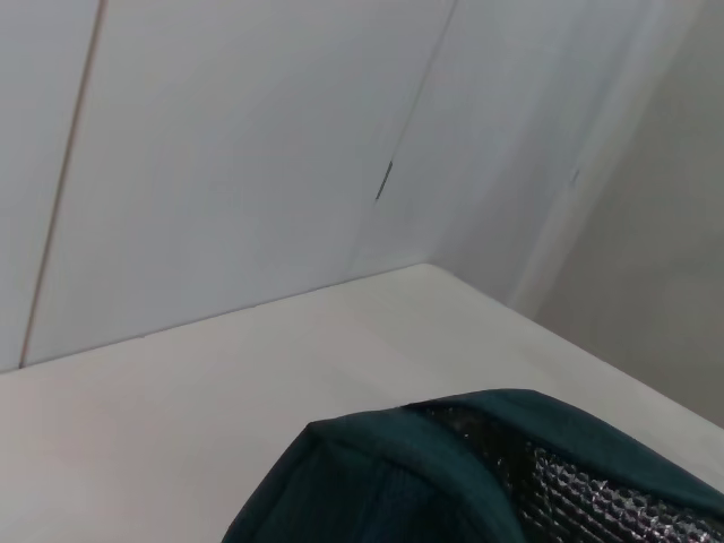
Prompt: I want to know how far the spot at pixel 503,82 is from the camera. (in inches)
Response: Looks like 32in.

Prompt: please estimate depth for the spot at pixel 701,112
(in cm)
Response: Roughly 152cm.

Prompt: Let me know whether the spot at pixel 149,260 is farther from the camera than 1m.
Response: No.

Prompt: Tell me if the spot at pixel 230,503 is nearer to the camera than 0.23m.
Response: No.

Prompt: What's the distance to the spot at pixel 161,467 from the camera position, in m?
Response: It's 0.43m away.

